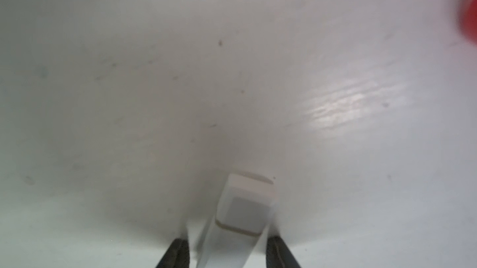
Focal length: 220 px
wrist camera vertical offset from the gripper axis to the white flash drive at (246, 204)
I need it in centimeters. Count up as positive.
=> 2.7
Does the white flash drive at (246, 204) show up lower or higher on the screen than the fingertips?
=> higher
